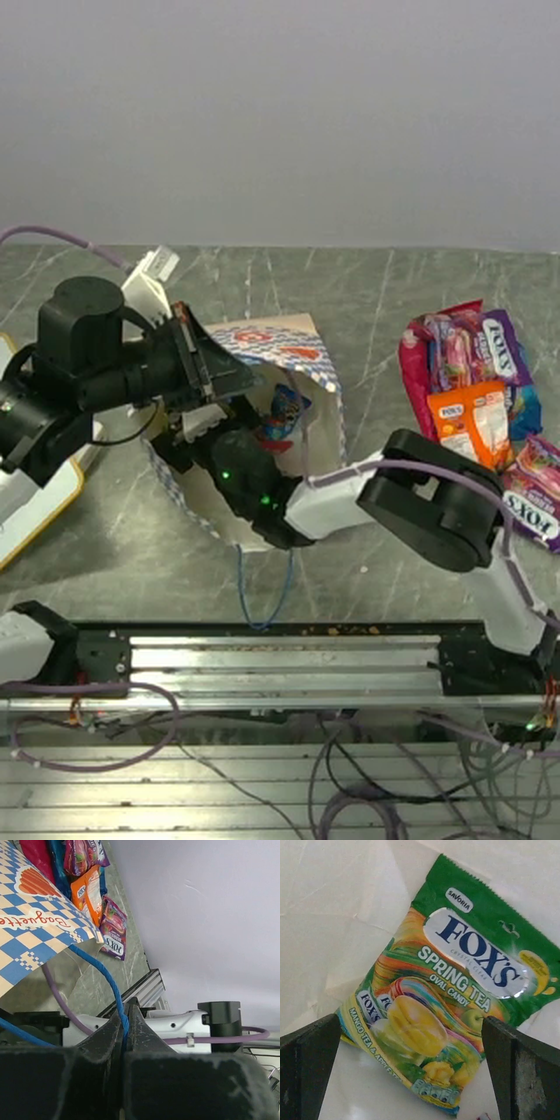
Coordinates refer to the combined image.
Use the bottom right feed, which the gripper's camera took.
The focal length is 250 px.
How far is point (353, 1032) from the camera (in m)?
0.200
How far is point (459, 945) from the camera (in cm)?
18.8
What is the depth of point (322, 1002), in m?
0.220
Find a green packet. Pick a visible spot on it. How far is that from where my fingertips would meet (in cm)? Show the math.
Where the fingertips would meet: pixel (415, 1018), depth ≈ 14.9 cm
Green packet: pixel (453, 985), depth ≈ 19.1 cm
Ahead = object depth - fingertip depth = 19.1 - 14.9 = 4.2 cm
Right of the fingertips ≈ 2.9 cm
Down from the fingertips ≈ -2.0 cm
Distance = √(ahead² + right² + down²) = √(4.2² + 2.9² + (-2.0)²) = 5.5 cm
